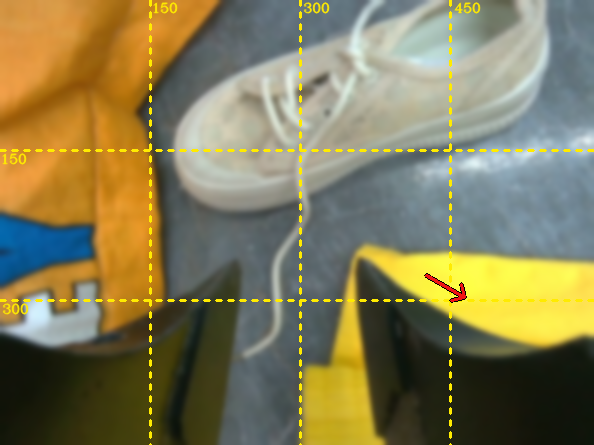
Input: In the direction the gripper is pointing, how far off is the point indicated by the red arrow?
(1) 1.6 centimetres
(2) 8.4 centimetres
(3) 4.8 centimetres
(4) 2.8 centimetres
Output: (4)
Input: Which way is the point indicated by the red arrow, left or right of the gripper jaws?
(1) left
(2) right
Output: (2)
